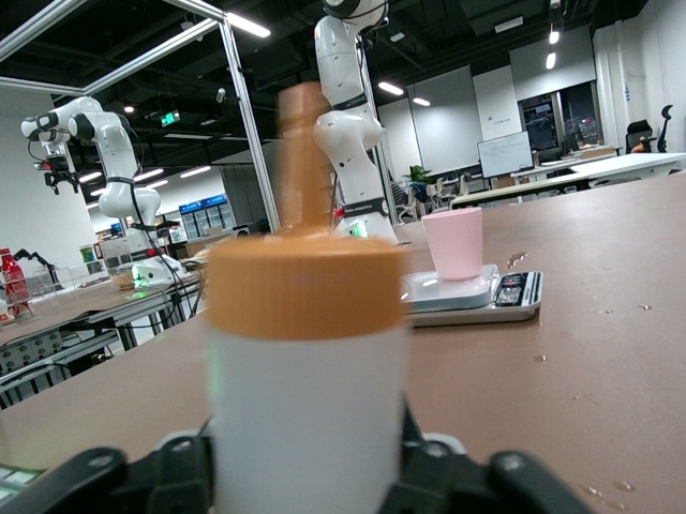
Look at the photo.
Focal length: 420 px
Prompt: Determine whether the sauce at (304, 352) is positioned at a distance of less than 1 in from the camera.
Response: nope

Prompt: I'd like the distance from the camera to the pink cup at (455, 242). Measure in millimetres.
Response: approx. 508 mm

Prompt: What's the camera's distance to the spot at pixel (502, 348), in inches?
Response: approx. 15.4 in

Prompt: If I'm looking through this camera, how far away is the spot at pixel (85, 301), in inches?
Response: approx. 63.0 in

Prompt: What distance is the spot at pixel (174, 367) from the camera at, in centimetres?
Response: approx. 54.9 cm

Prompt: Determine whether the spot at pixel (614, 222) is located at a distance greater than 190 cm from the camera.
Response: nope

